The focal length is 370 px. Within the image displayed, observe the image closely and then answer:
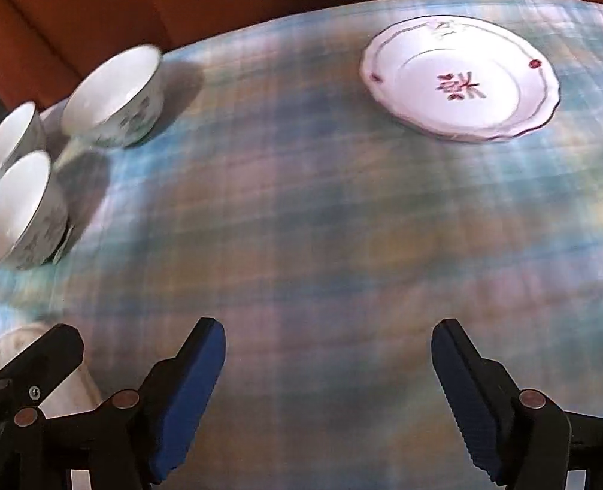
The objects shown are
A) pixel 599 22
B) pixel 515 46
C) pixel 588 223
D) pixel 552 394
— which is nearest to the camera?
pixel 552 394

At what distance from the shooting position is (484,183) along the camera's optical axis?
0.24 m

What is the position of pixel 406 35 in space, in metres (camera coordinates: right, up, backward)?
(0.097, 0.199, -0.300)

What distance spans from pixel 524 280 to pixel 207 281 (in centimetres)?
21.9

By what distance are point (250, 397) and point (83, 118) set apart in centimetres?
32.0

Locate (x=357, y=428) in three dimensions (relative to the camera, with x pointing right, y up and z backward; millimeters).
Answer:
(31, -107, -195)

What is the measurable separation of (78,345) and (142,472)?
70 millimetres

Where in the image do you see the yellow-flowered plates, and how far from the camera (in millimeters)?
[82, 395], 196 millimeters

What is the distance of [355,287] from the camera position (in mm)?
235

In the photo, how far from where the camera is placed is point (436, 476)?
17.2cm

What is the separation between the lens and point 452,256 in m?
0.23

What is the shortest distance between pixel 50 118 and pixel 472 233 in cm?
56.3

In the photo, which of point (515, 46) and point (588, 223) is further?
point (515, 46)

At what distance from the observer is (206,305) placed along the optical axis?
253 millimetres

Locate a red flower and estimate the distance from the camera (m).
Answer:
(459, 84), 0.285 m

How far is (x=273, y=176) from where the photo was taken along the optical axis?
0.950ft

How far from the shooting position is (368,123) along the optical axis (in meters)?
0.29

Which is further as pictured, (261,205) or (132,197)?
(132,197)

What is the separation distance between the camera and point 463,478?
0.17m
